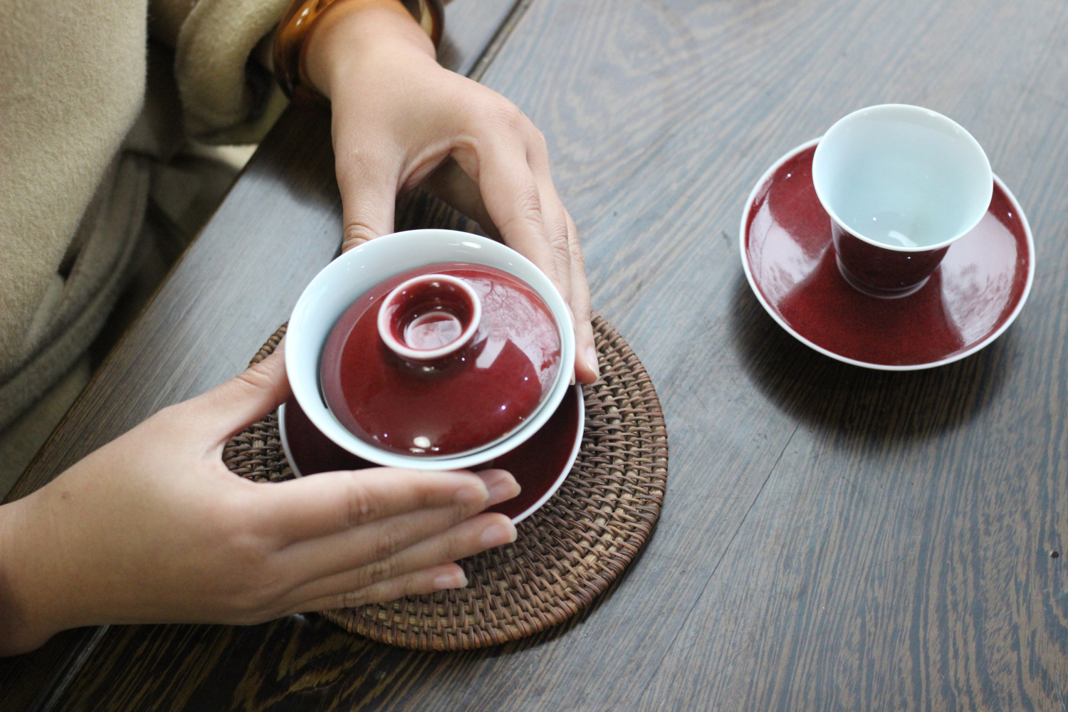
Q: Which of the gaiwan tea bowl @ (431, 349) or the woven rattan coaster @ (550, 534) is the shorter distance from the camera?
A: the gaiwan tea bowl
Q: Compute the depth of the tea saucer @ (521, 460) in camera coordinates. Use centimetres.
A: 32.5 centimetres
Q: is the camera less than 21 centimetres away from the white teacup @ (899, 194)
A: no
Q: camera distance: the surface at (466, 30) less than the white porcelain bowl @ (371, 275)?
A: no
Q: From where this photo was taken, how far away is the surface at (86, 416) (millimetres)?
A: 369 millimetres
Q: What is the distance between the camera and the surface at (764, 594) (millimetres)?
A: 337 millimetres
